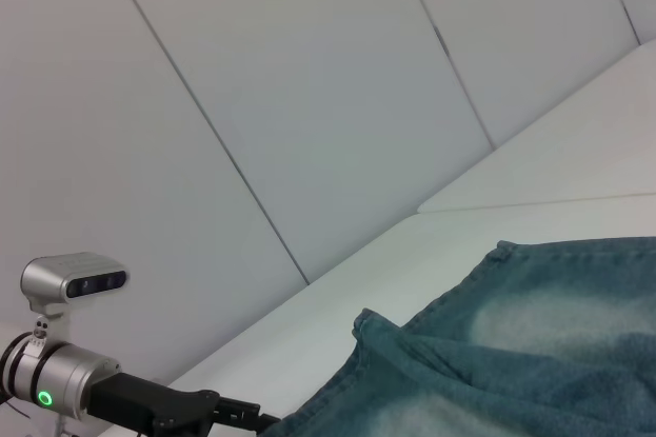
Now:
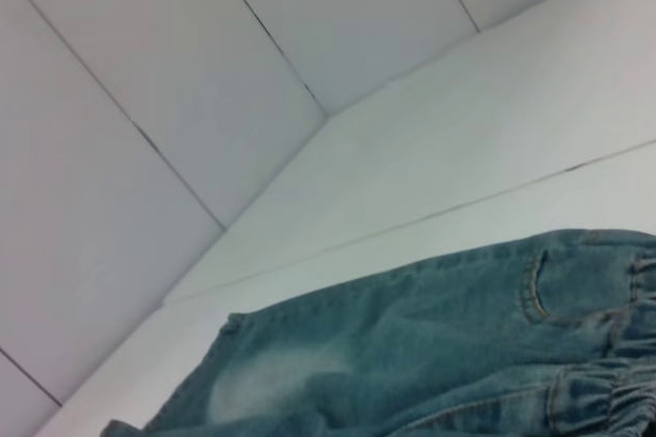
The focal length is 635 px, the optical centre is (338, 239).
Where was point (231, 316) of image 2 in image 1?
[500, 243]
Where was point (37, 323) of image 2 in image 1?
[301, 203]
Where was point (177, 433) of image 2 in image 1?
[446, 347]
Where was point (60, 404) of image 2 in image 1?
[308, 282]
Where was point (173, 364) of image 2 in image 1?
[427, 275]
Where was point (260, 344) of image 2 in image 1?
[538, 281]
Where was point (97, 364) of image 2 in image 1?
[344, 255]
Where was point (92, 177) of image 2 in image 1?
[375, 72]
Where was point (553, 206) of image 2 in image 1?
out of view
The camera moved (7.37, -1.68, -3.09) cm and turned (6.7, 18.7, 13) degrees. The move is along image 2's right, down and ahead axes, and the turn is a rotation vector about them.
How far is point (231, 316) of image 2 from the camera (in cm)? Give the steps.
In image 1: (500, 243)
Lens distortion: small
Without the rotation = (500, 243) rotated by (-6.7, -18.7, -13) degrees = (296, 304)
Parallax in x = 296 - 231 = 65 px
Pixels from centre = 296 - 338 = -42 px
Depth = (focal length · move right - pixels from centre · move ahead) / parallax = (635 · 7.37 - (-42) · (-3.09)) / 65 = (4679.95 - 129.78) / 65 = 4550.17 / 65 = 70.0 cm
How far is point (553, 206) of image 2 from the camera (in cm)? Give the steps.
In image 1: out of view, so can't triangulate
Depth by eye ≈ 47.2 cm
